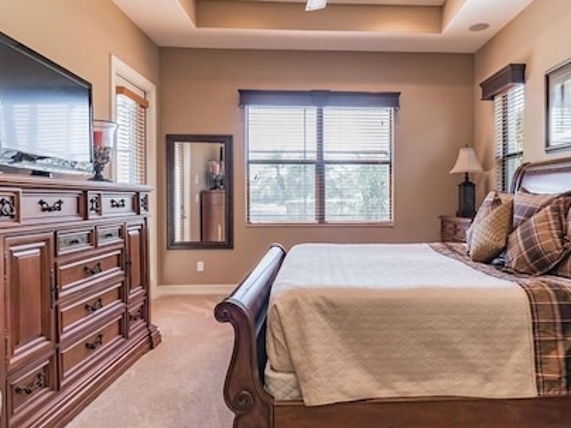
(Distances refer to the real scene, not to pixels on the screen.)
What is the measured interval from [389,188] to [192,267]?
2.51 meters

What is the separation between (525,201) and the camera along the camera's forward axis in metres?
2.45

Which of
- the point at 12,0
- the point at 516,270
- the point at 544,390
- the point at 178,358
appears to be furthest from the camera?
the point at 178,358

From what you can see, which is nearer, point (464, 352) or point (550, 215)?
point (464, 352)

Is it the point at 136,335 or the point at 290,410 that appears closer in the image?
the point at 290,410

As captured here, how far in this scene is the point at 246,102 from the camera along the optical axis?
4718 millimetres

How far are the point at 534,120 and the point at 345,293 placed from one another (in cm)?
278

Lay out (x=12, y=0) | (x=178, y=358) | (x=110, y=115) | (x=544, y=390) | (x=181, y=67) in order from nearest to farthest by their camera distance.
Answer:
(x=544, y=390)
(x=12, y=0)
(x=178, y=358)
(x=110, y=115)
(x=181, y=67)

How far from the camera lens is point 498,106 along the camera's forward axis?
13.3 ft

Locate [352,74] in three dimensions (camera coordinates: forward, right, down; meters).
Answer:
(4.67, 0.81, -1.66)

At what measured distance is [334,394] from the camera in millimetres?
1617

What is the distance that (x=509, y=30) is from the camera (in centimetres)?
370

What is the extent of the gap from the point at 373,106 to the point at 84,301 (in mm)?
3569

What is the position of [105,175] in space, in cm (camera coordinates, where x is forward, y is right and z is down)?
(376, -156, -35)

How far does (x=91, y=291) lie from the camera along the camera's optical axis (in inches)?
100

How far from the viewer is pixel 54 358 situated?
7.26 ft

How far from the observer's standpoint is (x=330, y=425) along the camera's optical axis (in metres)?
1.67

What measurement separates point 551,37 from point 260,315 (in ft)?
10.3

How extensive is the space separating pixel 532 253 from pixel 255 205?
3351mm

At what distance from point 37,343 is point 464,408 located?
1949 mm

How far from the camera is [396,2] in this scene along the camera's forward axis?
4006 millimetres

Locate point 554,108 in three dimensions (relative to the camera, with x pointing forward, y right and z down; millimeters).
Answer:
(2992, 2165, -852)

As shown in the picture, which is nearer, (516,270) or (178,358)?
(516,270)
